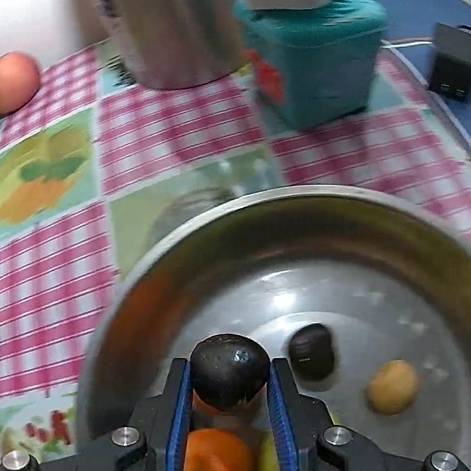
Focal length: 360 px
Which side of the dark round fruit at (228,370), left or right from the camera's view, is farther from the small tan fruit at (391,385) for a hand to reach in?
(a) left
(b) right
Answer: a
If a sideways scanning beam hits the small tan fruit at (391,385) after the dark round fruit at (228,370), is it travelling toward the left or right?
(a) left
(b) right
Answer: b
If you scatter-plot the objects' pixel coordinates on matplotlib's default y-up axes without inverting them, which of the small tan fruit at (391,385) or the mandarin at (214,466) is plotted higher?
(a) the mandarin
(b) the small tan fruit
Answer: a
